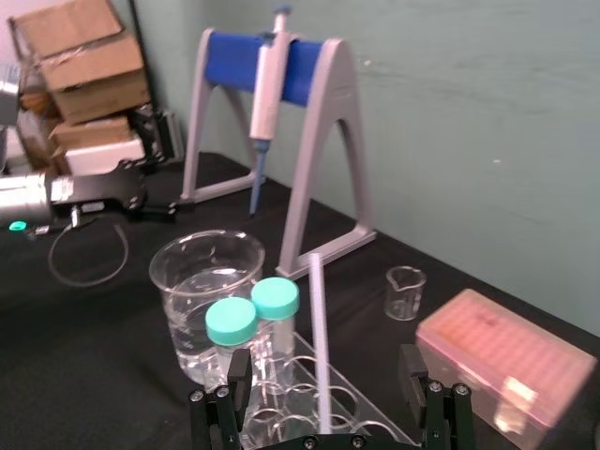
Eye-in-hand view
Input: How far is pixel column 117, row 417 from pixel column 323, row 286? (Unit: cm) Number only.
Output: 25.8
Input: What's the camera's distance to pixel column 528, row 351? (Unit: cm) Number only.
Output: 31.2
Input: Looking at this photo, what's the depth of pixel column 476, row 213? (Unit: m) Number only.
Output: 0.729
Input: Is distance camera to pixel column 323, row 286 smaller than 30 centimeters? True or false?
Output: False.
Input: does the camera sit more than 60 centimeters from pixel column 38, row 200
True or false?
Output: False.
